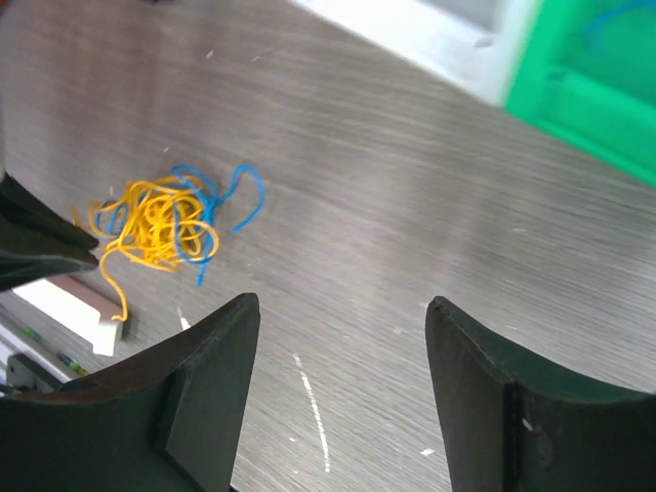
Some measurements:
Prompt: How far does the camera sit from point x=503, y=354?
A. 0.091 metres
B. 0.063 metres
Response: A

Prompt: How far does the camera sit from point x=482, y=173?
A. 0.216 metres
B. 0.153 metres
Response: A

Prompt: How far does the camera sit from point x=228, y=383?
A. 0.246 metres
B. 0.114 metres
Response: B

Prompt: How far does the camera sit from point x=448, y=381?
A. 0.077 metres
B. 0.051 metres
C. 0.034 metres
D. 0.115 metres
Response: D

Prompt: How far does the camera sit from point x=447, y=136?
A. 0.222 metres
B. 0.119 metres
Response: A

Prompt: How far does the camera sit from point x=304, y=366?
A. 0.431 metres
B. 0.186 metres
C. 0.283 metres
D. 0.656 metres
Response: C

